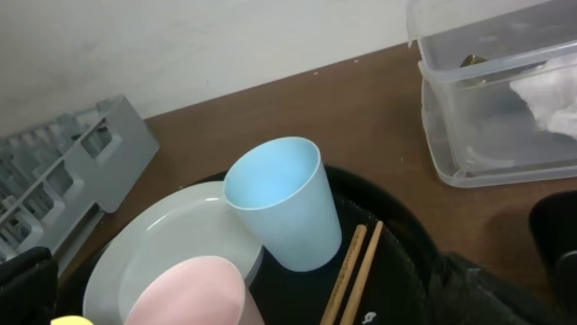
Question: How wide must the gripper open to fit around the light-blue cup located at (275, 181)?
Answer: Approximately 2.6 inches

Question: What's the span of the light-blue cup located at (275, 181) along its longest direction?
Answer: Approximately 4.0 inches

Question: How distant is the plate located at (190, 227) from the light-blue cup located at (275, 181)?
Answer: Approximately 5.3 inches

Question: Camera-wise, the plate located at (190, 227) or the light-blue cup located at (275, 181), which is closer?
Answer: The light-blue cup

